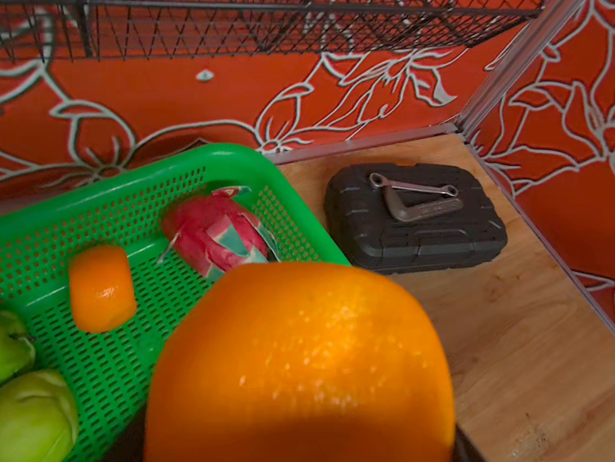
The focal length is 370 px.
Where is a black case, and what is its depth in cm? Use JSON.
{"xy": [461, 238], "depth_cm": 48.4}
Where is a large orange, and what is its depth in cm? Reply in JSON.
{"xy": [301, 410], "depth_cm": 7.5}
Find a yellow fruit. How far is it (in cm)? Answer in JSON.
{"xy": [98, 269], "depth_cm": 33.4}
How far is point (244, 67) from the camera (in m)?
0.443
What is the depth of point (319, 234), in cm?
39.1
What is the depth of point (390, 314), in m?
0.086
